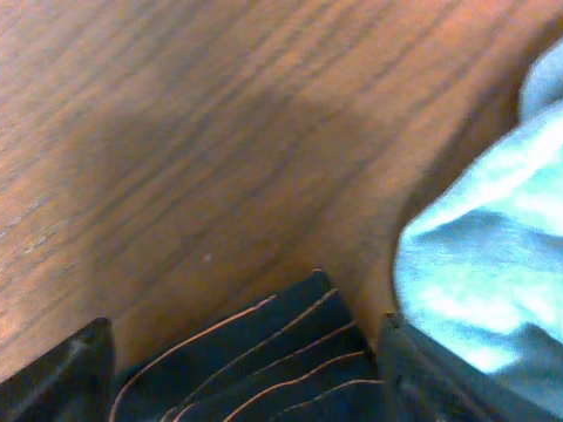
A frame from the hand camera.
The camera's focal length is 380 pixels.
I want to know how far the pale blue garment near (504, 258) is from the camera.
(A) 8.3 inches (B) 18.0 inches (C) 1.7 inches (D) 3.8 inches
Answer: D
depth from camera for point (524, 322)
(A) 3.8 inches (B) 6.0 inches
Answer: A
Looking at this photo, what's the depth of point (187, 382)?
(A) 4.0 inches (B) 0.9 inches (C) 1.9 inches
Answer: A
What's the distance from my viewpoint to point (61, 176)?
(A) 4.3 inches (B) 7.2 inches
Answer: A
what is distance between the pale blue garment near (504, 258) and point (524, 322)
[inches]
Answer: 0.6 inches
